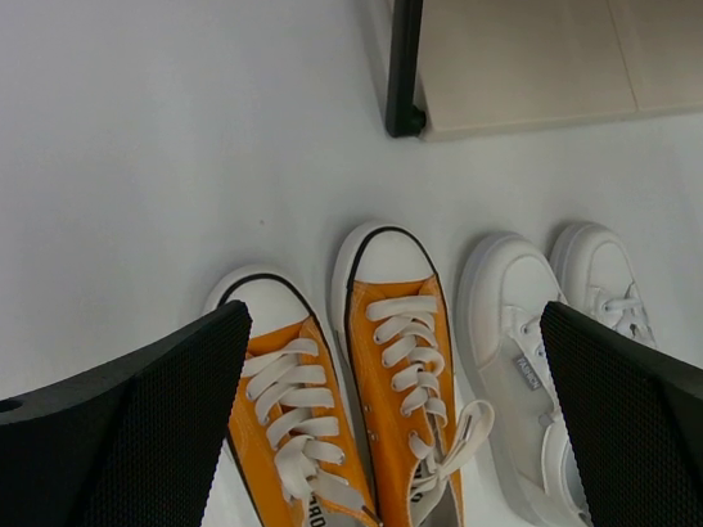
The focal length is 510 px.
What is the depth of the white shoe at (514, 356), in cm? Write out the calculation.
True size ≈ 23.1 cm
Edge pixels: (500, 234), (535, 523)
Size in the image = √((535 - 500)² + (523 - 234)²) = 291 px
Distance = focal length · true size / size in the image = 510 · 23.1 / 291 = 40.5 cm
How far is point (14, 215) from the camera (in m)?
0.321
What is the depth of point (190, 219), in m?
0.359
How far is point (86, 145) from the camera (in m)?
0.342
